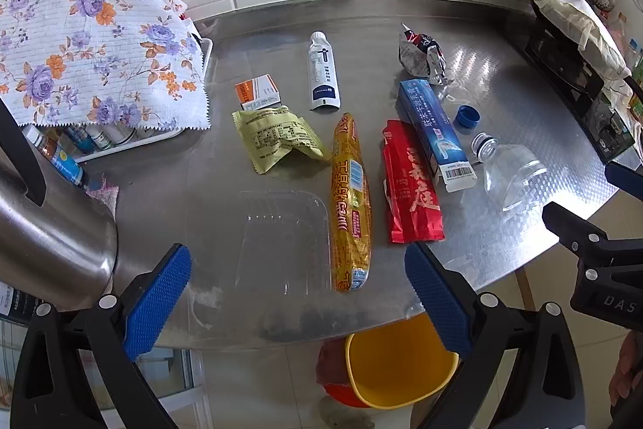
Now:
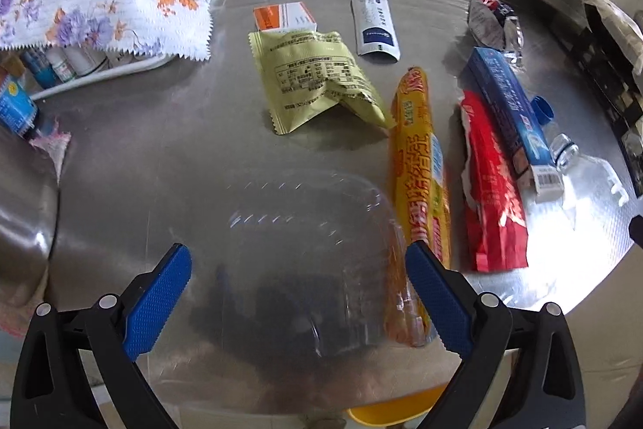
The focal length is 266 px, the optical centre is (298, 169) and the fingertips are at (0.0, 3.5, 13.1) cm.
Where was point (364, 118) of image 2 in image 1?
[310, 156]
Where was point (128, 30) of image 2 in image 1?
[152, 113]
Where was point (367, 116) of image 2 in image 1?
[311, 155]
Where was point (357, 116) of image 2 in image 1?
[306, 155]
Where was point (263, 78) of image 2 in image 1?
[244, 141]
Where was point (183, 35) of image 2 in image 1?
[189, 113]
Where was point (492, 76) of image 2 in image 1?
[412, 103]
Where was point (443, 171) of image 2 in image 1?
[363, 181]
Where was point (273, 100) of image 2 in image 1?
[252, 154]
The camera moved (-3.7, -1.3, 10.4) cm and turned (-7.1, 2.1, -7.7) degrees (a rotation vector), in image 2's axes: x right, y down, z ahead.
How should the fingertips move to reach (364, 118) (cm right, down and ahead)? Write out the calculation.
Same point in image 1: (310, 156)
Lens distortion: small
Corrected for the turn = (310, 156) rotated by (7.1, -2.1, 7.7) degrees = (304, 124)
Parallax in x = 304 - 364 = -60 px
Pixels from centre = 304 - 298 = 6 px
Depth = (focal length * move right - pixels from centre * move ahead) / parallax = (266 * (-3.7) - 6 * 10.4) / (-60) = (-984.2 - 62.4) / (-60) = -1046.6 / (-60) = 17.4 cm
Right of the camera ~ 4.5 cm
Down from the camera ~ -3.5 cm
Offset = (right, down, depth) - fingertips = (4.5, -3.5, 17.4) - (0.0, 3.5, 13.1) = (4.5, -7.0, 4.3) cm
Between the fingers? no
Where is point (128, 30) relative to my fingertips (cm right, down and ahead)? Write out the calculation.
Same point in image 1: (152, 113)
Lens distortion: too large to triangulate
Depth by eye ~ 16.4 cm
Right of the camera ~ -14.0 cm
Down from the camera ~ -11.5 cm
Offset = (right, down, depth) - fingertips = (-14.0, -11.5, 16.4) - (0.0, 3.5, 13.1) = (-14.0, -15.0, 3.3) cm
Between the fingers? no
